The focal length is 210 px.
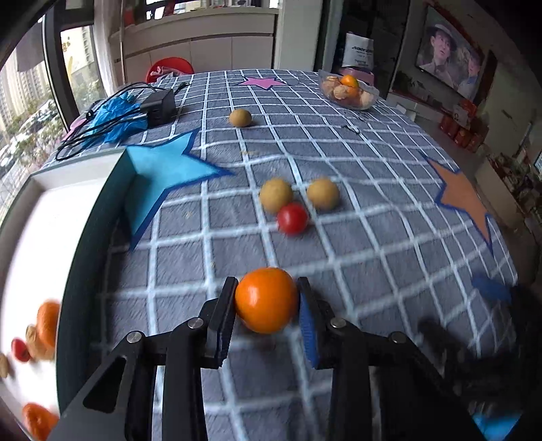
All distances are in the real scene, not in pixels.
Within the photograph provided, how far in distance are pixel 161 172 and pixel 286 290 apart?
16.7 centimetres

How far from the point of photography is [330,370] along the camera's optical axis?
0.327 feet

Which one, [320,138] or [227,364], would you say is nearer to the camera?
[227,364]

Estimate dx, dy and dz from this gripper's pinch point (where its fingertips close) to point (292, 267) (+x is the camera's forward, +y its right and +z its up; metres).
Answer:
(0.007, 0.018, 0.011)

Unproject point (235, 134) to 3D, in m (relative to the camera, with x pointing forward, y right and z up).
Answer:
(0.227, -0.036, 0.115)

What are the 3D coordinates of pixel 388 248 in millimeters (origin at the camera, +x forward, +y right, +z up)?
(150, 101, -14)

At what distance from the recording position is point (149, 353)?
62 millimetres

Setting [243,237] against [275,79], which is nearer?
[243,237]

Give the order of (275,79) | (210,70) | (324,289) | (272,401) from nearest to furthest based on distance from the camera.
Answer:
(272,401), (324,289), (275,79), (210,70)

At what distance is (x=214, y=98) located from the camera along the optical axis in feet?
0.99

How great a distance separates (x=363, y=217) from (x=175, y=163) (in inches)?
7.38

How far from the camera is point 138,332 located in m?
0.07

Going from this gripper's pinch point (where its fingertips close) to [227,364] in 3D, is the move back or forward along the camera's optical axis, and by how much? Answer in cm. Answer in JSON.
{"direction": "back", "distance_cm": 3.1}

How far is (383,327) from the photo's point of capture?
115 millimetres

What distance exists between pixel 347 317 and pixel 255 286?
0.07m

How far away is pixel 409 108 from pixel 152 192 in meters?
2.83

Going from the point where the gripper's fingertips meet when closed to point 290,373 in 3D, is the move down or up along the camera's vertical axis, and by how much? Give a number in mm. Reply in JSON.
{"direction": "down", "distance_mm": 46}

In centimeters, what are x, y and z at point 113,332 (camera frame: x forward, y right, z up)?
(10.0, -10.2, -6.8)

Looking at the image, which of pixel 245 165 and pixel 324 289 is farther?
pixel 245 165

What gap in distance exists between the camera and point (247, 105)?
0.28 meters

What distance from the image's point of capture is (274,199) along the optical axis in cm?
15.0

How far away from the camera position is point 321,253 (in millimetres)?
145

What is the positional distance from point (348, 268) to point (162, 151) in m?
0.22

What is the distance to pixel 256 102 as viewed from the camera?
0.29m

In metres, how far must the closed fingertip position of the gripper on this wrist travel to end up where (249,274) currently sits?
0.03

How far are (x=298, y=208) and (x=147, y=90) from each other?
1.642ft

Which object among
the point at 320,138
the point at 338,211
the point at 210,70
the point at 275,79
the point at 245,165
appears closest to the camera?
the point at 338,211
